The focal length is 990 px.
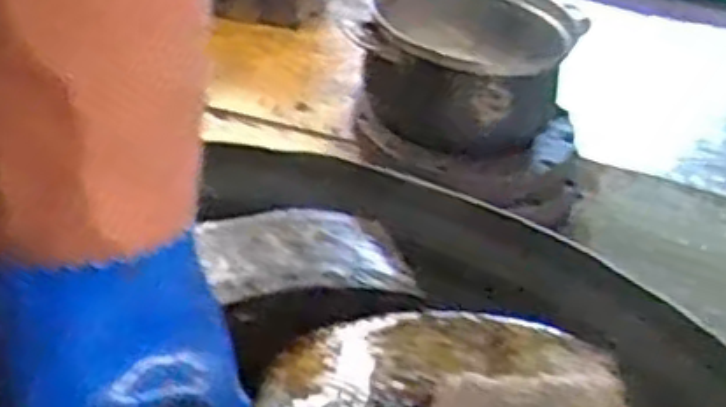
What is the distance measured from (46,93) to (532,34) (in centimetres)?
99.6

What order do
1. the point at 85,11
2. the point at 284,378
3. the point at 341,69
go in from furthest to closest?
the point at 341,69 → the point at 284,378 → the point at 85,11

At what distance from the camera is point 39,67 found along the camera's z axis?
254 mm

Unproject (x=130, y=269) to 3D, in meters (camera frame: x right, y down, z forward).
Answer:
(-0.068, 0.019, 0.291)

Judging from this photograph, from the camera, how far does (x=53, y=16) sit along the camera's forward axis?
24.6 centimetres

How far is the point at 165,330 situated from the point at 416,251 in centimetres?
27.8

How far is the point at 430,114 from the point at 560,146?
0.535 ft

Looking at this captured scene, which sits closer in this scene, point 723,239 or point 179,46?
point 179,46

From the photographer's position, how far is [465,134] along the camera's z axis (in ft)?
3.650

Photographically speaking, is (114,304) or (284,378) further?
(284,378)

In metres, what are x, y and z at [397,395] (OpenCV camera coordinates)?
(0.014, 0.079, 0.412)

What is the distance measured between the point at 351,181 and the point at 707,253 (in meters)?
0.818

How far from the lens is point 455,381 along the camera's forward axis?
1.325 feet

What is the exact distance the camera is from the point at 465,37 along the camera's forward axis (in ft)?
4.014

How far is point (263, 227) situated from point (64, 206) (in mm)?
223

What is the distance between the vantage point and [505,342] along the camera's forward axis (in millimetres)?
439

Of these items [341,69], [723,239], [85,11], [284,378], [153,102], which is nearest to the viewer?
[85,11]

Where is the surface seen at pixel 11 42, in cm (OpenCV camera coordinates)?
(-8.9, -4.0, 24.9)

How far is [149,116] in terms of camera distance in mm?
279

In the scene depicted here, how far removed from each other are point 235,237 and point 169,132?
0.669 ft

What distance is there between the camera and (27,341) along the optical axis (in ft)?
0.950

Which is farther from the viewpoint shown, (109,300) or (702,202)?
(702,202)

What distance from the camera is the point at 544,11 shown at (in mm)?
1199
